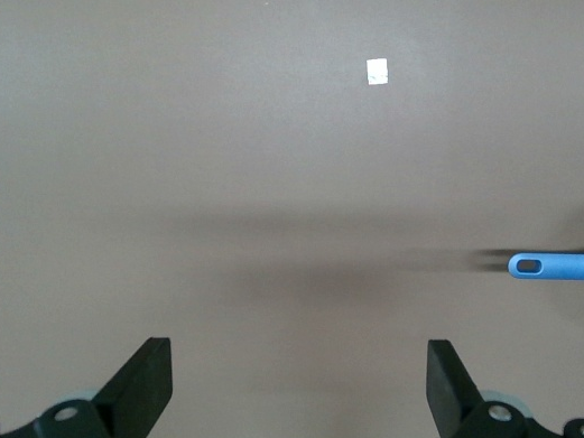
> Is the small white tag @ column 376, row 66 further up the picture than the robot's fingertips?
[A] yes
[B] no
[A]
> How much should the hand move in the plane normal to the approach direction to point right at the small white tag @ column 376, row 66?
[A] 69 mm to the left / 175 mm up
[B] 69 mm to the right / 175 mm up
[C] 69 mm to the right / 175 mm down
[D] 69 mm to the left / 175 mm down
[B]
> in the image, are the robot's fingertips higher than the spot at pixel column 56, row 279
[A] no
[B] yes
[A]
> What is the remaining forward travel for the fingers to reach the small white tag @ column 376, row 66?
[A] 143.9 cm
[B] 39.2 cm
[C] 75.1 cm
[B]
